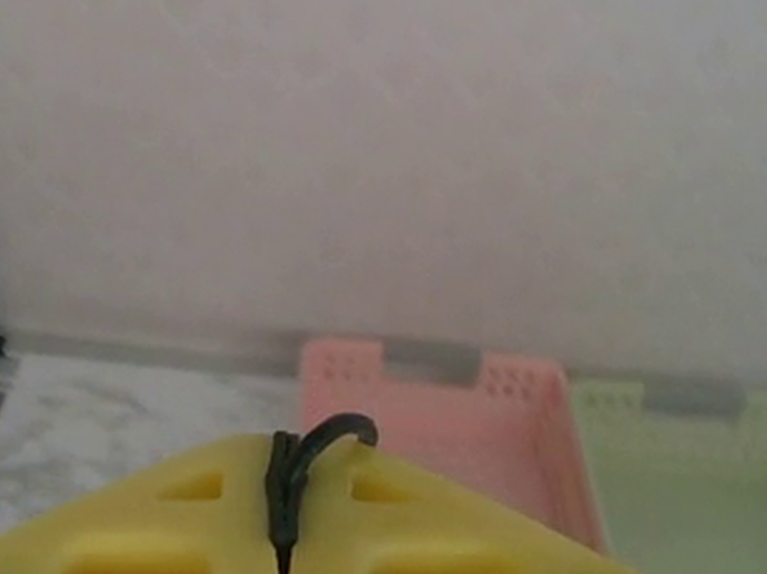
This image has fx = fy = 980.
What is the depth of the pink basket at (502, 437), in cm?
73.7
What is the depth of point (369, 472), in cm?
8.4
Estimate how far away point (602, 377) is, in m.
0.887
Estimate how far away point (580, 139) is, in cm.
74.2
